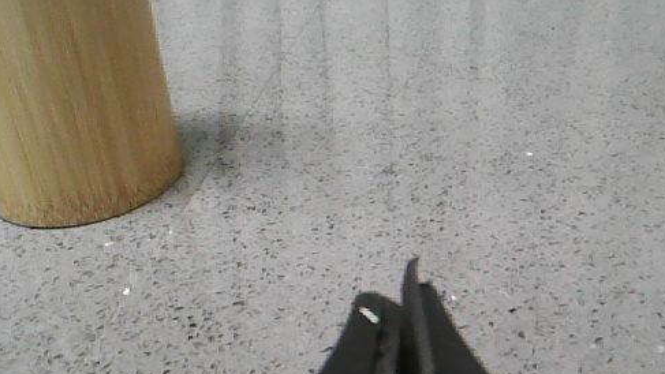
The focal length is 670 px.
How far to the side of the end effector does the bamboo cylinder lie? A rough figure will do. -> 12 cm to the left
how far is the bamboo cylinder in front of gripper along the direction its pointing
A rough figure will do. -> 14 cm
